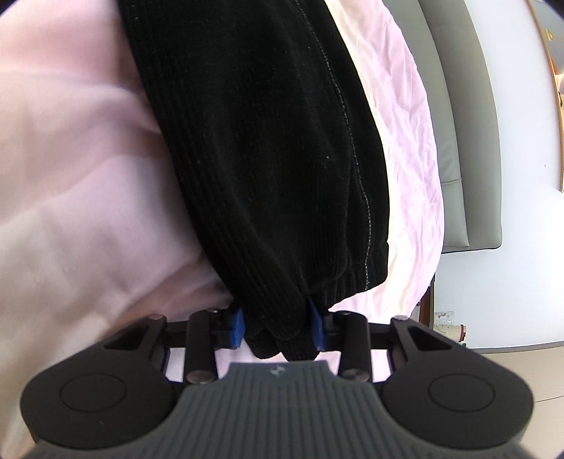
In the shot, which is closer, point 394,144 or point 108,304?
point 108,304

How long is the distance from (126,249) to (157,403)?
84 mm

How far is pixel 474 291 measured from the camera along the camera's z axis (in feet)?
3.455

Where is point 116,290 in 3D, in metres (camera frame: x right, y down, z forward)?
(-0.077, 0.025, 0.104)

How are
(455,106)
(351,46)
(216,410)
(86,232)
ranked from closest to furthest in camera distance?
(216,410) → (86,232) → (351,46) → (455,106)

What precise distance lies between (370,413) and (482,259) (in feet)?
4.382

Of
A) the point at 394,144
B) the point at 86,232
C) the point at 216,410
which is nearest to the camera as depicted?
the point at 216,410

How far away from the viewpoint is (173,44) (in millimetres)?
83

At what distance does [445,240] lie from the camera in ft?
3.179

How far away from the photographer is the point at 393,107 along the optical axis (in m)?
0.470

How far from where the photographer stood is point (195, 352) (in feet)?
0.222

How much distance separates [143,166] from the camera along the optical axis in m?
0.112

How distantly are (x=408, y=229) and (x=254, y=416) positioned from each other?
0.543 meters

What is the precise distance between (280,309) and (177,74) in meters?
0.115

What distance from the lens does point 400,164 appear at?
0.493m

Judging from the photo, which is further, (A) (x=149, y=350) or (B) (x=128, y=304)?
(B) (x=128, y=304)

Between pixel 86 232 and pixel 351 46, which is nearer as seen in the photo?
pixel 86 232

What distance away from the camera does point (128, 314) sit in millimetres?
107

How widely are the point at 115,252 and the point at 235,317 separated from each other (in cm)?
6.3

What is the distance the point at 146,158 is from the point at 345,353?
11.9 cm

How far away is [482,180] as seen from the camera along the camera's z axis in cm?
82.8

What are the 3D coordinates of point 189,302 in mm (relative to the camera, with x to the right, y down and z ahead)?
(-50, 36, 134)

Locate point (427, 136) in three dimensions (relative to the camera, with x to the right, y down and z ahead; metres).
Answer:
(0.380, -0.262, 0.575)
